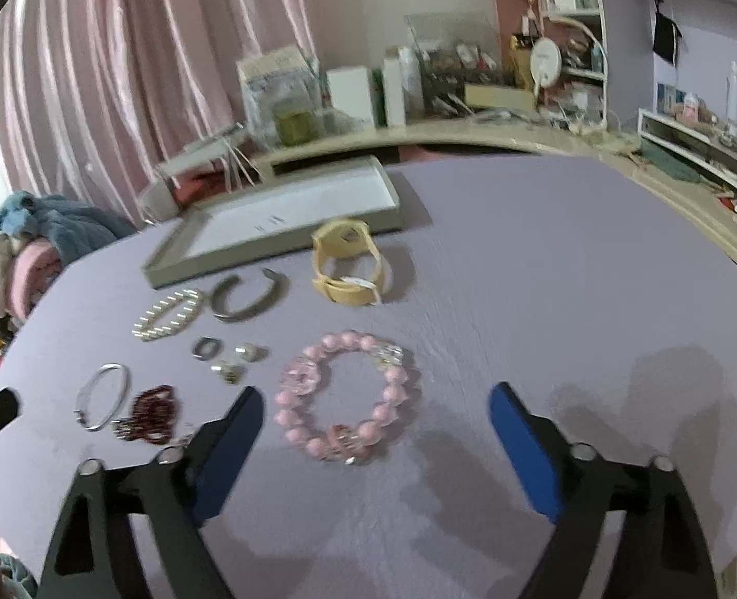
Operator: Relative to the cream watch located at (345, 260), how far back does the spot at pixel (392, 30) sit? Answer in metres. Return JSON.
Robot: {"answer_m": 0.542}
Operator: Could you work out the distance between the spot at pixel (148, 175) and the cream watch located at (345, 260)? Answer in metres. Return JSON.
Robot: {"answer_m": 1.121}
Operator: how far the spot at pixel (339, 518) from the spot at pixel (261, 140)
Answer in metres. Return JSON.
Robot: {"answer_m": 0.851}
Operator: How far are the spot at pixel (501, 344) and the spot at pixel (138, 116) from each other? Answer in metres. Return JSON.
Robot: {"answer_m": 1.255}
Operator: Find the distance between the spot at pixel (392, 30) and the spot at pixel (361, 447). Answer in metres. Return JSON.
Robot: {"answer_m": 1.227}
